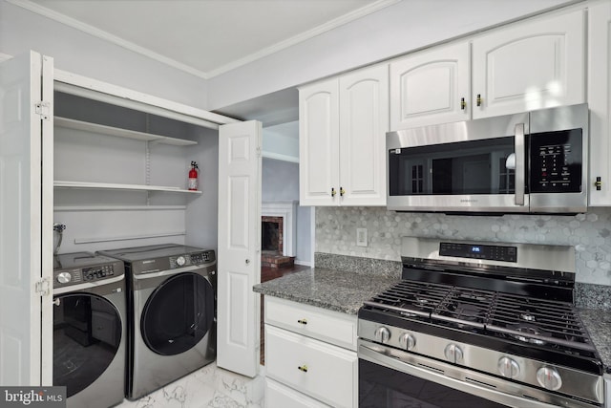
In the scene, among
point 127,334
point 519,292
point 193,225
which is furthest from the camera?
point 193,225

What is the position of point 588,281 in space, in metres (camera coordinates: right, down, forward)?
(1.30, 0.36, 1.44)

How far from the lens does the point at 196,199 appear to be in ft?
10.2

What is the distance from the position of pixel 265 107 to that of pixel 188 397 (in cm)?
228

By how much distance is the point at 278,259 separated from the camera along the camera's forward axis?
21.4 ft

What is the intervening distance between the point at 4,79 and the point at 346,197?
6.25ft

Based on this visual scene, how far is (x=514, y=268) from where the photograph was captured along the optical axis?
61.2 inches

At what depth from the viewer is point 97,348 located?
2.01 metres

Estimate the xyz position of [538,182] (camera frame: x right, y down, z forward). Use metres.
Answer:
(0.96, -0.09, 1.30)

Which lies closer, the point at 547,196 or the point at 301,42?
the point at 547,196

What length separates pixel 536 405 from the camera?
1047mm

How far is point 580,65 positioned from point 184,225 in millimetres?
3136

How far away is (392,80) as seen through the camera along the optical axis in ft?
5.60

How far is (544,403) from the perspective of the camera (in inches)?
40.8

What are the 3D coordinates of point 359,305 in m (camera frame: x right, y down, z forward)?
(0.25, 0.47, 1.47)

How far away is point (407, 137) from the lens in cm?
161

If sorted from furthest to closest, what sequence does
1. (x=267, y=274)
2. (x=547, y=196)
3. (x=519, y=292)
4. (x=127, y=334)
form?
(x=267, y=274), (x=127, y=334), (x=519, y=292), (x=547, y=196)

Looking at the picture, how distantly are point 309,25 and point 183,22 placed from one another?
31.0 inches

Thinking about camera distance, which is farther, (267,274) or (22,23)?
(267,274)

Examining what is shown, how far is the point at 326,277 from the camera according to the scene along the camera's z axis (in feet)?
6.59

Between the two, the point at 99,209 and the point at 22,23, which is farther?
the point at 99,209

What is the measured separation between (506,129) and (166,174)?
2.79m

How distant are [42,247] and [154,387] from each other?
4.55ft
